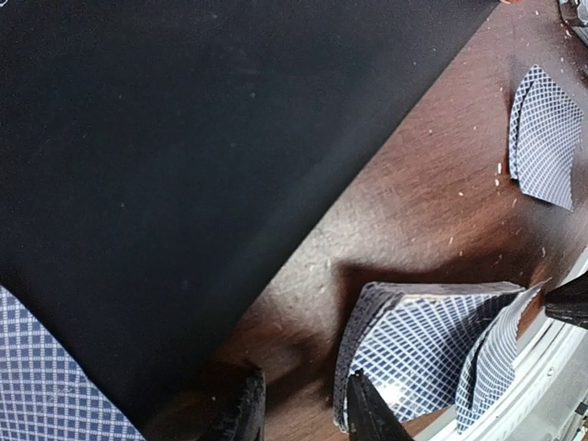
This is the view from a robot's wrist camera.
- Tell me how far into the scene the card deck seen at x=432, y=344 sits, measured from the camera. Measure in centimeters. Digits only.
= 10.4
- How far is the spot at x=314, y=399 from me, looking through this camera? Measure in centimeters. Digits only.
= 10.5
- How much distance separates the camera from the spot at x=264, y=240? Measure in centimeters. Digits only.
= 7.5
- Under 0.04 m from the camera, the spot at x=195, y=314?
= No.
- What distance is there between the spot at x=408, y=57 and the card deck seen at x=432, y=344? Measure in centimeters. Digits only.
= 10.1
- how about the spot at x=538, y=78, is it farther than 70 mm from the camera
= Yes.
